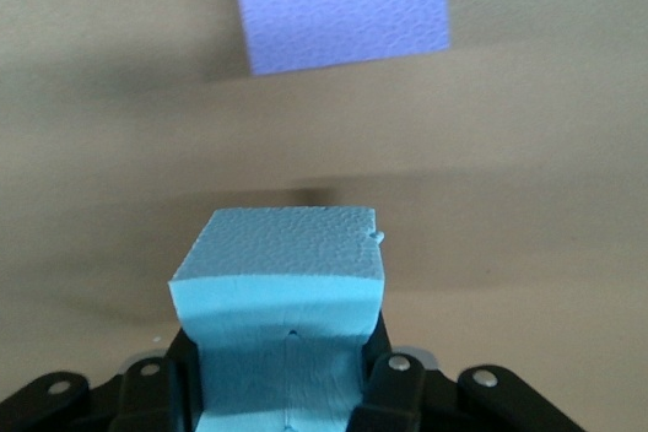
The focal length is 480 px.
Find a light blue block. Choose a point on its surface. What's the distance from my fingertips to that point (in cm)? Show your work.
Where the fingertips would meet: at (287, 327), depth: about 16.4 cm
Light blue block: at (279, 287), depth: about 12.8 cm
Forward = object depth - fingertip depth = 12.8 - 16.4 = -3.6 cm
Right of the fingertips: about 0.0 cm
Down from the fingertips: about -2.4 cm
Straight-line distance = sqrt(forward^2 + right^2 + down^2) = sqrt((-3.6)^2 + 0.0^2 + (-2.4)^2) = 4.3 cm
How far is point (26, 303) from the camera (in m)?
0.237
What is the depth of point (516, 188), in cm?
21.5
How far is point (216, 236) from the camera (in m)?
0.151
